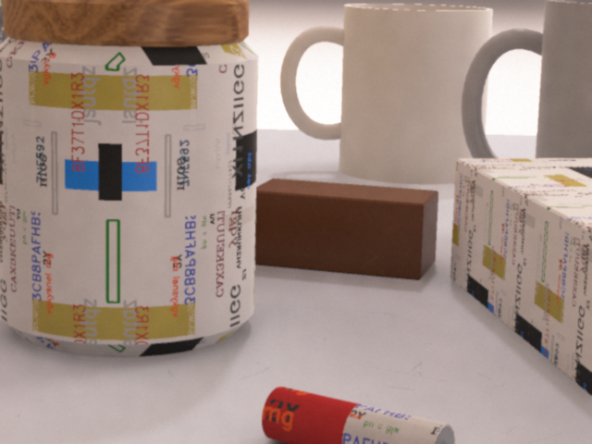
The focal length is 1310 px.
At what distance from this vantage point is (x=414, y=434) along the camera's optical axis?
1.071 feet

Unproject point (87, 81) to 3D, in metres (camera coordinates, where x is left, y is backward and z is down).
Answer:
(0.063, -0.398, -0.042)

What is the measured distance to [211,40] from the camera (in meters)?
0.41

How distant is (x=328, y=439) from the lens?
33.8cm

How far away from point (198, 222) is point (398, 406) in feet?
0.29

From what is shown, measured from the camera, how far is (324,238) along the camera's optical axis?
53.6 cm

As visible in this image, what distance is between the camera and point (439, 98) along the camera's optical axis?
0.74 m

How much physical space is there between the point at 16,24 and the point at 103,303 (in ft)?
0.30

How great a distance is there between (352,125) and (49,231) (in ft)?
1.22

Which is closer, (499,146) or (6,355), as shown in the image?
(6,355)

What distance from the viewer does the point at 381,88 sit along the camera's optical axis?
2.435ft

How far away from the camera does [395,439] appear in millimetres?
328

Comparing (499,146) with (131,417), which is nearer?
(131,417)

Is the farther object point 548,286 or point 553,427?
point 548,286

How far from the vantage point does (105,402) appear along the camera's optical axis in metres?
0.38

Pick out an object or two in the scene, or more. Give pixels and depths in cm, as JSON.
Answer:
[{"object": "jar", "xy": [127, 174], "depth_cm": 40.3}]

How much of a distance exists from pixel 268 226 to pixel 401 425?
0.727 ft

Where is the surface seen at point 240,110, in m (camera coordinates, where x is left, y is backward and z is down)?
(0.018, -0.423, -0.036)
